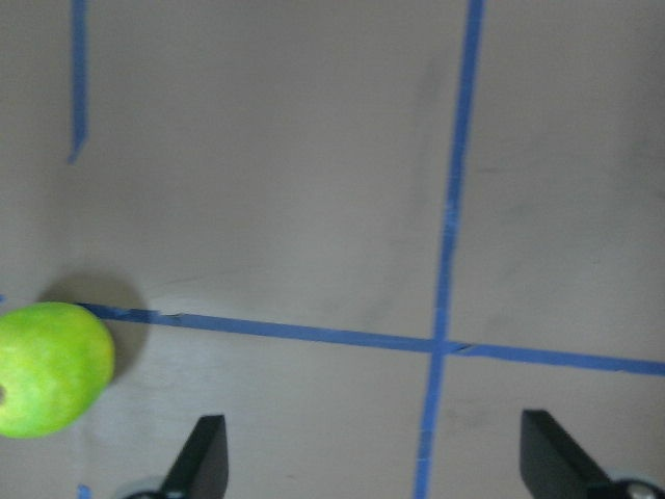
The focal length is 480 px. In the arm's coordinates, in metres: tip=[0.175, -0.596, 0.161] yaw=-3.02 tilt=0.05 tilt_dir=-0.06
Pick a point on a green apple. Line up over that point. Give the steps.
Green apple: pixel (56, 347)
Where the gripper would land: (365, 311)
Error right in the picture ≈ -0.180 m
Error up in the picture ≈ -0.007 m
Picture right, in the arm's axes = (cos(yaw), sin(yaw)) = (cos(-3.02), sin(-3.02)) = (-0.993, -0.121)
Picture up, in the arm's axes = (-sin(yaw), cos(yaw)) = (0.121, -0.993)
Move = error right × picture right + error up × picture up = -0.180 × (-0.993, -0.121) + (-0.007) × (0.121, -0.993) = (0.178, 0.029) m
Goal = tip + move = (0.175, -0.596) + (0.178, 0.029) = (0.353, -0.567) m
Length of the move = √(0.178² + 0.029²) = 0.180 m
Lined up already (within 0.02 m)? 0.180 ≥ 0.02, so no
